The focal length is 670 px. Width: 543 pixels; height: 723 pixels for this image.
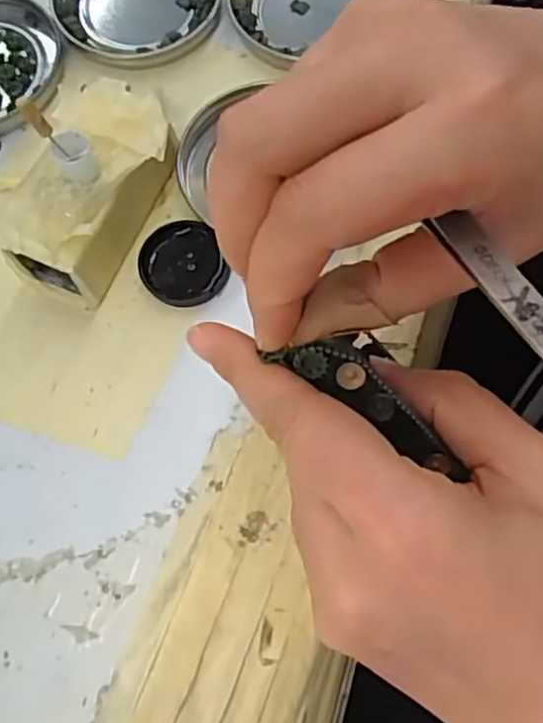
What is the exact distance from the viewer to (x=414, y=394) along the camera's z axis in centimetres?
19.0

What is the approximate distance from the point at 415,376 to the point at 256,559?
0.296ft

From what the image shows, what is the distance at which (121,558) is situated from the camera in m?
0.240

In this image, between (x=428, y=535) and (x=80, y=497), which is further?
(x=80, y=497)

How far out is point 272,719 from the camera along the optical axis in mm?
217

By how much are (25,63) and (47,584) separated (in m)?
0.231

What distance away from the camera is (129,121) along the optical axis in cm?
26.0

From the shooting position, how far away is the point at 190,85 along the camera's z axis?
0.308 meters

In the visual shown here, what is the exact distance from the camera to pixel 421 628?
152mm

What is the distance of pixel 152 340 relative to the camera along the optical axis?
10.49 inches

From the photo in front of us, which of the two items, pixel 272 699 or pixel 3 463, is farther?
pixel 3 463

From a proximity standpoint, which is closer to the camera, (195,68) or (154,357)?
(154,357)

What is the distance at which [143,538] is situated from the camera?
24.2cm

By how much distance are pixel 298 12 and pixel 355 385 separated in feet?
0.721

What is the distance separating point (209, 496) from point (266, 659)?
0.058m

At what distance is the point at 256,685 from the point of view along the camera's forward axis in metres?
0.221

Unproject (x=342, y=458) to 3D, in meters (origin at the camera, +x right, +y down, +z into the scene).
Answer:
(0.017, 0.023, 0.158)

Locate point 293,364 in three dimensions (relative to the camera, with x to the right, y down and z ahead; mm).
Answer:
(6, 1, 178)

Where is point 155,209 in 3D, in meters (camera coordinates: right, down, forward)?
(-0.049, -0.064, 0.285)

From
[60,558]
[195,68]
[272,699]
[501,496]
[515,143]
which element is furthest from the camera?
[195,68]

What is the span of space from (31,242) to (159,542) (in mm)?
115

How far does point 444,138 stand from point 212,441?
15.2 cm

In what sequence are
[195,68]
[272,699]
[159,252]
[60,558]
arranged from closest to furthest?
1. [272,699]
2. [60,558]
3. [159,252]
4. [195,68]
